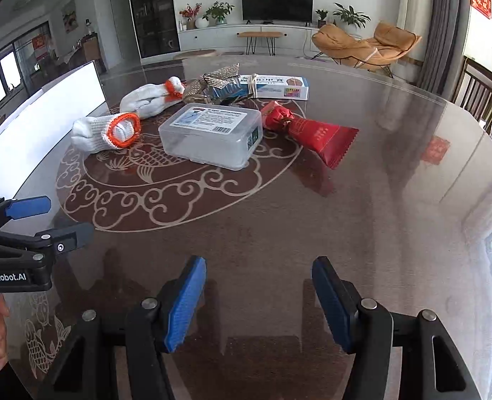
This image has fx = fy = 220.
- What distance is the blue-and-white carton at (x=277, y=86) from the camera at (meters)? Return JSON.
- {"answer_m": 0.286}
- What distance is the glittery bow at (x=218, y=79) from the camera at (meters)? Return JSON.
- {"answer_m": 0.236}
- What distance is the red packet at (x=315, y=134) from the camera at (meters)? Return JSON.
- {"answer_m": 0.181}
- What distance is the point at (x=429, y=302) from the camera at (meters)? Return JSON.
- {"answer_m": 0.106}
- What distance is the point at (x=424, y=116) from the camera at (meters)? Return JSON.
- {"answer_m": 0.289}
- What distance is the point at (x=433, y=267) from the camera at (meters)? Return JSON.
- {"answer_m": 0.121}
